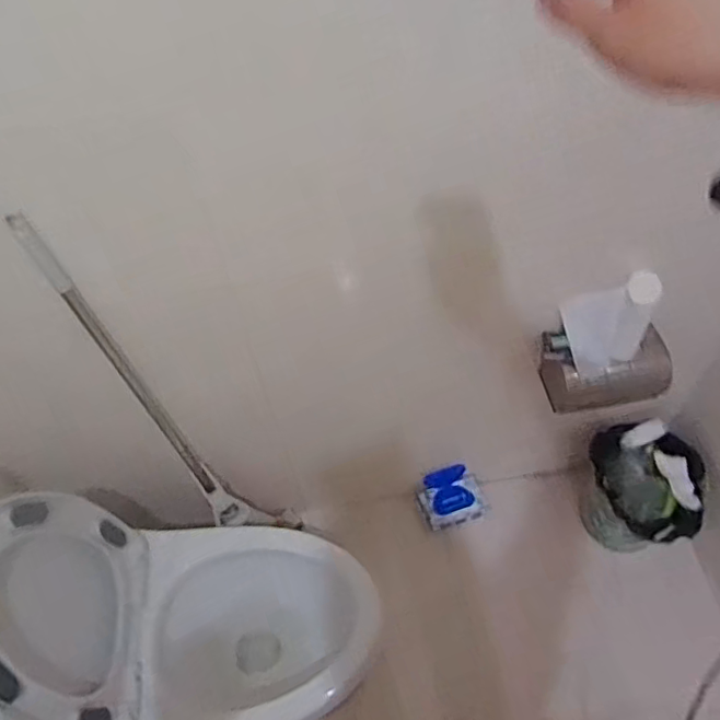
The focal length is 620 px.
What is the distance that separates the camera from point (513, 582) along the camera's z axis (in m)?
1.449

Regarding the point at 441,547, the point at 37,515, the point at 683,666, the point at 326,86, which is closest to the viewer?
the point at 37,515

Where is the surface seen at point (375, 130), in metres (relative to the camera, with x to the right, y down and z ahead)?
(0.028, -0.410, 1.101)

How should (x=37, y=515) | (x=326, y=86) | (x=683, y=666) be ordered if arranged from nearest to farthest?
(x=37, y=515)
(x=326, y=86)
(x=683, y=666)

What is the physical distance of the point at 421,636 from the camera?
55.54 inches

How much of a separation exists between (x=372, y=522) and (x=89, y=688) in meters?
0.727

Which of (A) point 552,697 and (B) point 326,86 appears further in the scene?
(A) point 552,697

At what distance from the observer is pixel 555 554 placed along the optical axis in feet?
4.750

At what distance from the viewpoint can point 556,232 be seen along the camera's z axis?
1.037m

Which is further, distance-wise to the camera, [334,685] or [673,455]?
[673,455]

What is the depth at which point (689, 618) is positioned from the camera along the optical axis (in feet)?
4.089

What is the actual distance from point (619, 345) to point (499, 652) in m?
0.766

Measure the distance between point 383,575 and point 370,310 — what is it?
0.629 metres

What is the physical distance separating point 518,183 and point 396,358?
1.660 ft

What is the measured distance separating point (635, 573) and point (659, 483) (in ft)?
0.688

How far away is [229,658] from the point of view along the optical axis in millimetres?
1254

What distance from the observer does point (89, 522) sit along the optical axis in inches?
39.12

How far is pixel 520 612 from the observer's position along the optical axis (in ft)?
4.659

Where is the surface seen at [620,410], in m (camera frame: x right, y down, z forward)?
(0.578, 0.113, 1.363)

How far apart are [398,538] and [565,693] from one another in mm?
474

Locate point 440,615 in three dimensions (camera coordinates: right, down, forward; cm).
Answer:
(18.7, 59.3, 142.8)

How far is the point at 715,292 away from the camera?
44.50 inches

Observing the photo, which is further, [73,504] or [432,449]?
[432,449]
